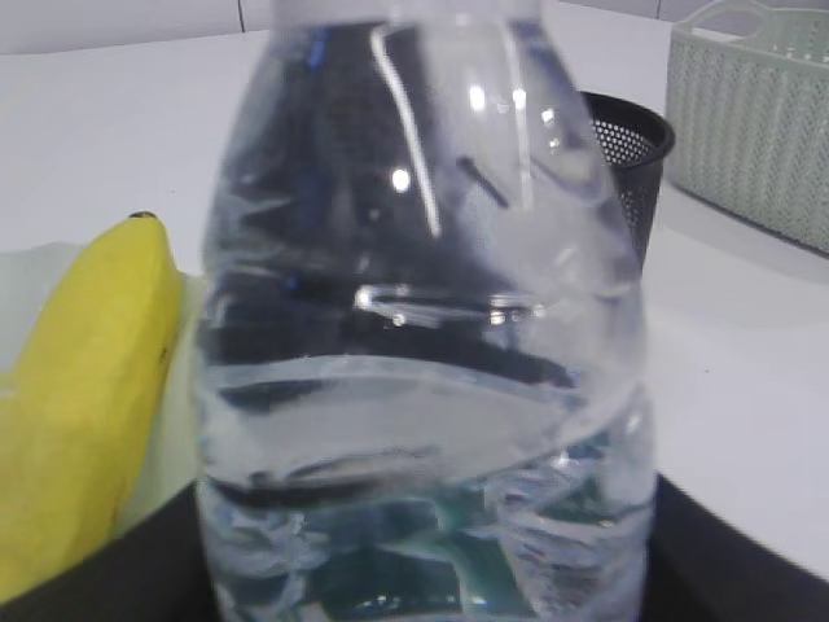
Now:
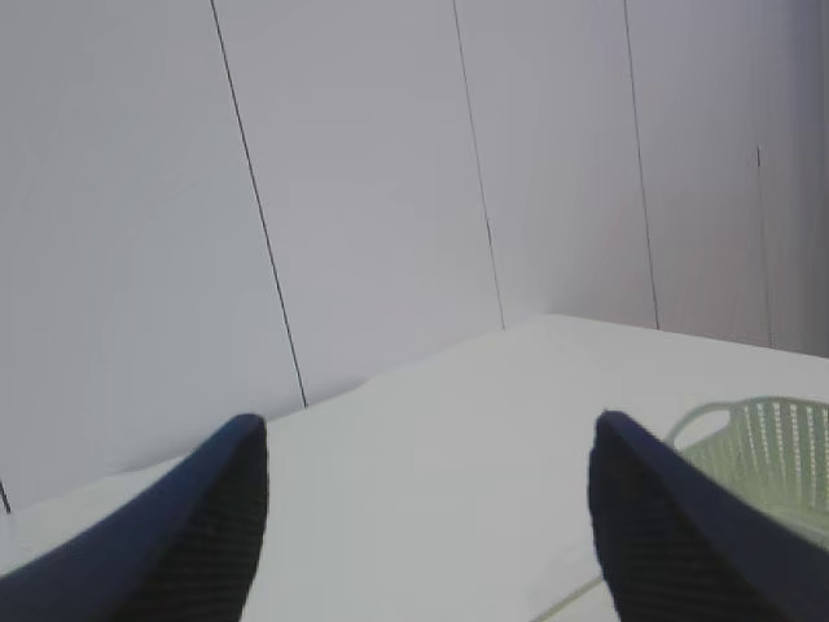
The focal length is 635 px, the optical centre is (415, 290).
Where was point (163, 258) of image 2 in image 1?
out of view
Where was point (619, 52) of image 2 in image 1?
out of view
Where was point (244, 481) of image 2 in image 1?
on the gripper
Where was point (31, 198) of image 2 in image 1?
out of view
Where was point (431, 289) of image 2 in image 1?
out of view
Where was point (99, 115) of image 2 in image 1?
out of view
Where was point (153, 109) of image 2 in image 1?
out of view
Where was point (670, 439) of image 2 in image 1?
[691, 28]
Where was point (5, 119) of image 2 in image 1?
out of view
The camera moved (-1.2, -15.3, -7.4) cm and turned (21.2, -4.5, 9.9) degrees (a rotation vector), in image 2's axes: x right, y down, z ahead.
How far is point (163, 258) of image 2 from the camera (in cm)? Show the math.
In image 1: out of view, so can't triangulate
Depth ≈ 87.7 cm
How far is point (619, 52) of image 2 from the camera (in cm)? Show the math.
In image 1: out of view, so can't triangulate
Depth ≈ 122.7 cm
